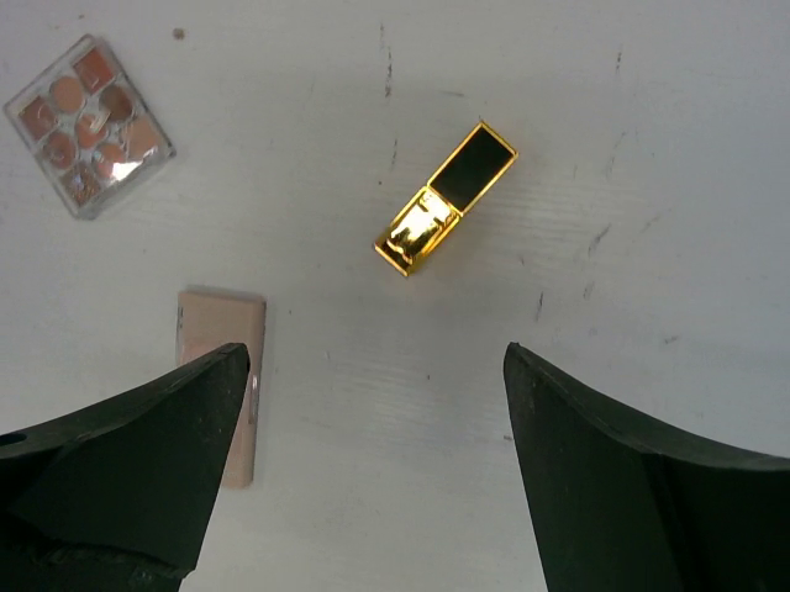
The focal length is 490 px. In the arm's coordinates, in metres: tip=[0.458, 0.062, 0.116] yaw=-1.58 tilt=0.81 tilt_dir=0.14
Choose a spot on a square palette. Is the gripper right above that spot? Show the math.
Square palette: pixel (94, 138)
Where the gripper would land: (412, 319)
Gap right in the image ≈ -0.168 m
Gap up in the image ≈ 0.091 m
Image right, in the arm's axes = (cos(yaw), sin(yaw)) = (cos(-1.58), sin(-1.58)) = (-0.009, -1.000)
Image up, in the arm's axes = (-sin(yaw), cos(yaw)) = (1.000, -0.009)
Move = gap right × image right + gap up × image up = -0.168 × (-0.009, -1.000) + 0.091 × (1.000, -0.009) = (0.093, 0.167) m
Target = tip + move = (0.458, 0.062) + (0.093, 0.167) = (0.551, 0.229) m
Distance to move = √(0.093² + 0.167²) = 0.191 m
Lined up (within 0.02 m)? 0.191 ≥ 0.02, so no
